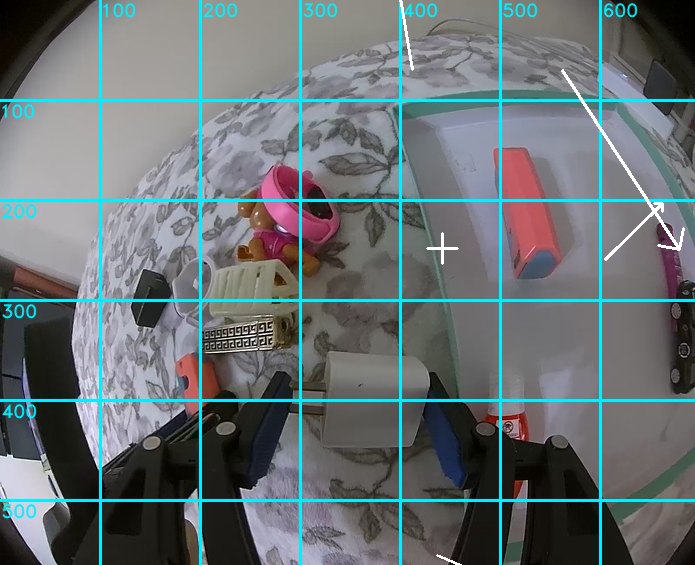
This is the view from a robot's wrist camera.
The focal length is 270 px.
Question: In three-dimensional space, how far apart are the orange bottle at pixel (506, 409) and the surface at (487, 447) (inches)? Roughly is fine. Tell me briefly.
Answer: Around 2 inches.

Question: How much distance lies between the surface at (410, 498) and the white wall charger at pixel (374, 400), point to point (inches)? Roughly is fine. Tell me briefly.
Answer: Roughly 3 inches in a straight line.

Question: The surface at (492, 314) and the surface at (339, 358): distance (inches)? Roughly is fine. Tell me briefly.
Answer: Approximately 3 inches.

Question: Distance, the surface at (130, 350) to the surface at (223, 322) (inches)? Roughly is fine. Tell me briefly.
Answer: 8 inches

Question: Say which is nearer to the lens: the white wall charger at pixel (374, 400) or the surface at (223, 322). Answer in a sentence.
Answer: It's the white wall charger at pixel (374, 400).

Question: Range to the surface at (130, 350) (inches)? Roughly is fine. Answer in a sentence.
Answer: It's roughly 10 inches from the lens.

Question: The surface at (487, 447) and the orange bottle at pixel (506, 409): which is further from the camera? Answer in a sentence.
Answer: It's the orange bottle at pixel (506, 409).

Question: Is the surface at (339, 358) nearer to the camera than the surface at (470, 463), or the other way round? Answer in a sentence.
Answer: The surface at (470, 463) is nearer.

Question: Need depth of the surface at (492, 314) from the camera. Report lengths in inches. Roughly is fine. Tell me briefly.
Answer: Somewhere near 5 inches.

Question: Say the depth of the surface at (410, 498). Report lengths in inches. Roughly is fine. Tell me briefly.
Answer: Around 5 inches.

